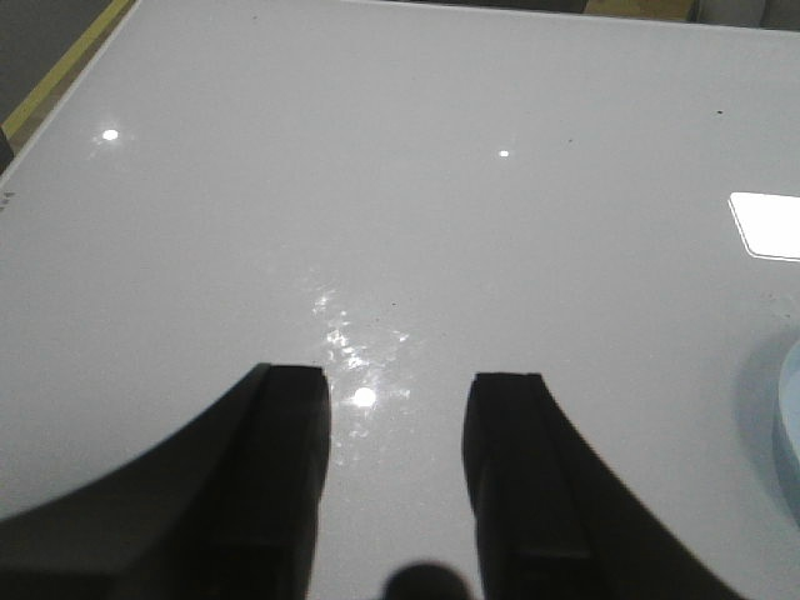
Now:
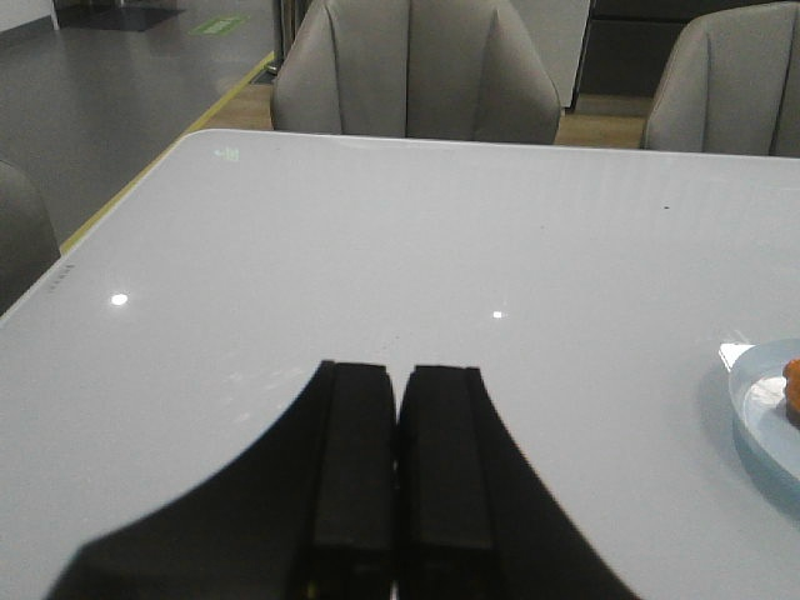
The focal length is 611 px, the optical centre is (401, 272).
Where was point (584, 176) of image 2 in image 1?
[623, 64]
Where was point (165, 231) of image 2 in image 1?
[120, 145]
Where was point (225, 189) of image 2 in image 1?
[191, 80]
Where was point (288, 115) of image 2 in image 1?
out of view
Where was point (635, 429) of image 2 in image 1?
[664, 438]
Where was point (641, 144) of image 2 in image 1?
[693, 12]
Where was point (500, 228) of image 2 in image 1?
[520, 142]
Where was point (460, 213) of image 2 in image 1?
[473, 119]
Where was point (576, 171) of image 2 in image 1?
[615, 57]
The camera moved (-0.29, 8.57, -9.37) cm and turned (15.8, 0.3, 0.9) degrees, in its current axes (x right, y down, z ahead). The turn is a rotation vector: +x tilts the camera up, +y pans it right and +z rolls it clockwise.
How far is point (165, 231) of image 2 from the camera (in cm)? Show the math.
In image 1: (120, 145)
Lens distortion: small
Without the rotation = (120, 145) rotated by (-15.8, -0.3, -0.9) degrees = (120, 320)
Shift in y = 320 − 231 = 89 px
Pixels from centre = 320 − 272 = 48 px
Depth = (focal length × move down − pixels from centre × move ahead) / shift = (611 × 8.57 − 48 × (-9.37)) / 89 = (5236.27 − (-449.76)) / 89 = 5686.03 / 89 = 63.9 cm
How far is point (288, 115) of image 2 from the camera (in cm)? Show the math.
In image 1: out of view, so can't triangulate
Depth by eye ≈ 102.5 cm
